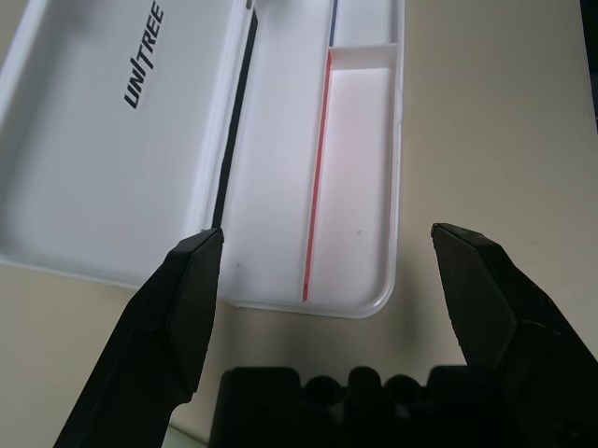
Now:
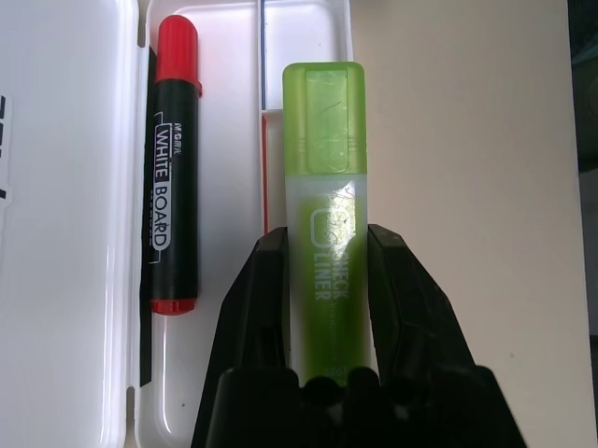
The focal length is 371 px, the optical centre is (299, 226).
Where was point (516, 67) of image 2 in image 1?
[543, 16]
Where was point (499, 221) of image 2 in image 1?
[531, 129]
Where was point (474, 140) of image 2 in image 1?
[505, 70]
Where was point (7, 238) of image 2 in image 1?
[150, 90]
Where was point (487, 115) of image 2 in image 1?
[517, 51]
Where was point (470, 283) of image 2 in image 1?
[505, 177]
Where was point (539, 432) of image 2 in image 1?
[579, 304]
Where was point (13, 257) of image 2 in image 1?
[152, 103]
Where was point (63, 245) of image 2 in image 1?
[180, 113]
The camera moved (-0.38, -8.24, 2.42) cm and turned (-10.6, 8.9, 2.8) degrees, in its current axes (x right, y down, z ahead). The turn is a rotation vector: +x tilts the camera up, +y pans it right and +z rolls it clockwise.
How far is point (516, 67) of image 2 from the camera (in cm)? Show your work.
Same point in image 1: (543, 16)
Lens distortion: small
Corrected for the turn = (543, 16) rotated by (10.6, -8.9, -2.8) degrees = (481, -73)
Parallax in y = -73 - 67 = -140 px
Pixels from centre = -73 - 226 = -299 px
Depth = (focal length × move down - pixels from centre × move ahead) / parallax = (371 × (-8.24) - (-299) × 2.42) / (-140) = (-3057.04 - (-723.58)) / (-140) = -2333.46 / (-140) = 16.7 cm
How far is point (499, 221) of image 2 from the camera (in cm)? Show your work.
Same point in image 1: (531, 129)
Lens distortion: small
Corrected for the turn = (531, 129) rotated by (10.6, -8.9, -2.8) degrees = (463, 52)
Parallax in y = 52 - 221 = -169 px
Pixels from centre = 52 - 226 = -174 px
Depth = (focal length × move down - pixels from centre × move ahead) / parallax = (371 × (-8.24) - (-174) × 2.42) / (-169) = (-3057.04 - (-421.08)) / (-169) = -2635.96 / (-169) = 15.6 cm
